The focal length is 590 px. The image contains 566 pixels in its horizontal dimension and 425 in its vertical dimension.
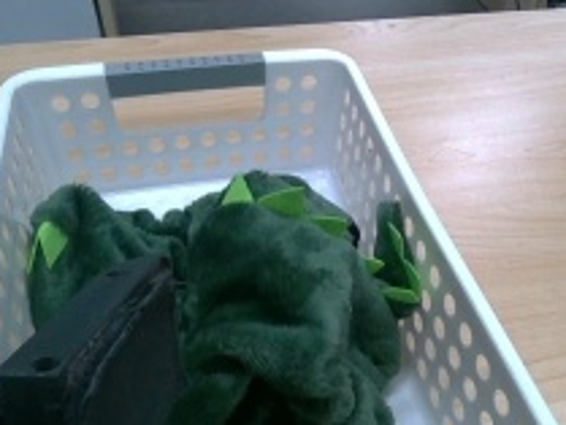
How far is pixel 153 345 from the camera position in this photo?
0.285ft

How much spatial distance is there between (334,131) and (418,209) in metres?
0.11

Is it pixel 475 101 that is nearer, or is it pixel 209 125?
pixel 209 125

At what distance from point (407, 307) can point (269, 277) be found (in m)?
0.08

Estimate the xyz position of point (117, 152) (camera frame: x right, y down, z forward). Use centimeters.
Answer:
(-8.8, -3.1, 32.7)

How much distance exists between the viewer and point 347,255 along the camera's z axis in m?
0.21

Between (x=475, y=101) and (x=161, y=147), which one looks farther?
(x=475, y=101)

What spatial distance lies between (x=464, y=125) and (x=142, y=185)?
0.22m

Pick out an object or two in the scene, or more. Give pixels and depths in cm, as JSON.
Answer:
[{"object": "dark green plush toy", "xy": [283, 323], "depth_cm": 17.8}, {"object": "white perforated basket", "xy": [350, 133], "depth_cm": 31.6}]

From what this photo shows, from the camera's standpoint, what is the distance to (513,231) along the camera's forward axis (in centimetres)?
33.3

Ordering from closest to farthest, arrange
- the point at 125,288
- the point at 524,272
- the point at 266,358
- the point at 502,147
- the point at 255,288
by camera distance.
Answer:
1. the point at 125,288
2. the point at 266,358
3. the point at 255,288
4. the point at 524,272
5. the point at 502,147

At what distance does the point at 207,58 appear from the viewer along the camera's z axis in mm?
314

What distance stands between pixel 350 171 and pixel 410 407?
0.429 feet

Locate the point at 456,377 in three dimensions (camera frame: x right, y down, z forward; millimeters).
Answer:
(67, 63, 217)

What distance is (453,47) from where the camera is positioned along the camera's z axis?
0.48 metres

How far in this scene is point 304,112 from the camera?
0.33 meters

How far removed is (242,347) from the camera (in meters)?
0.17

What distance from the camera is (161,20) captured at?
1643 millimetres
